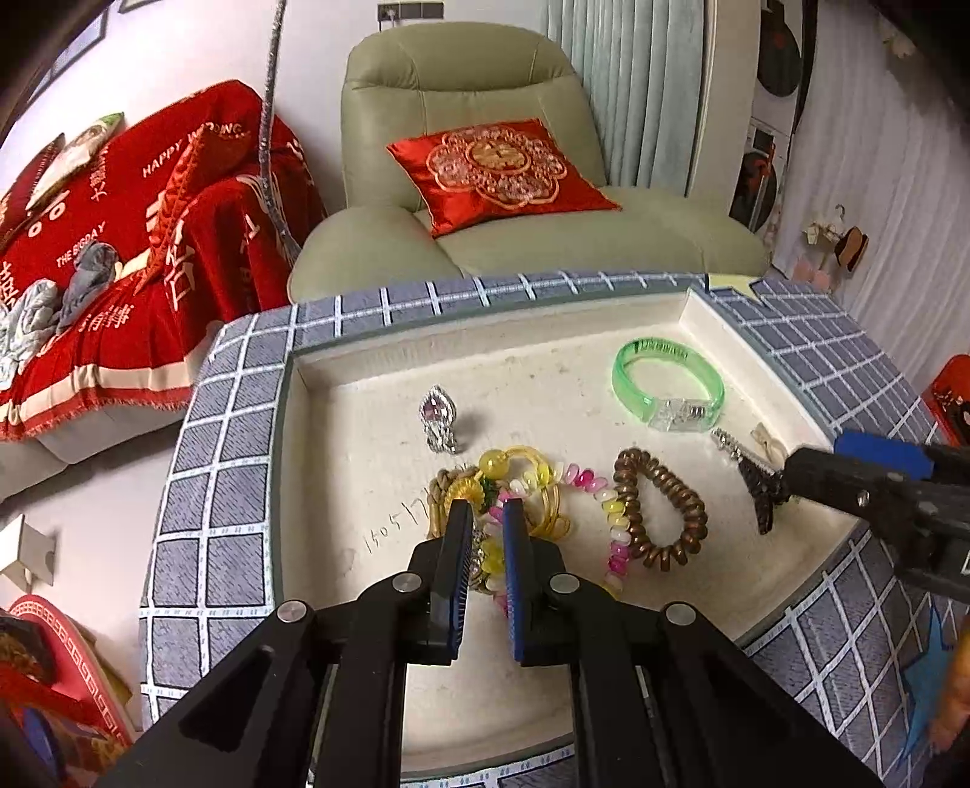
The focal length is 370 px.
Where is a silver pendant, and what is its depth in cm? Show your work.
Position in the image: (438, 419)
Edges: (436, 385), (439, 453)
Apparent size = sqrt((439 - 436)**2 + (453 - 385)**2) = 68 px
Physical size ~ 3.4 cm
Depth = focal length * physical size / apparent size = 370 * 3.4 / 68 = 18.5 cm
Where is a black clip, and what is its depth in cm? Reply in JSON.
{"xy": [761, 485], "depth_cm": 15.5}
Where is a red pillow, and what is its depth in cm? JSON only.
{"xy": [504, 170], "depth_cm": 66.6}
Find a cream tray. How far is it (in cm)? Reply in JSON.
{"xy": [546, 716], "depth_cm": 10.7}
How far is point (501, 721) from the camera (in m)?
0.106
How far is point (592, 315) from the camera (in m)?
0.244
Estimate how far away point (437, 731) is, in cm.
10.2
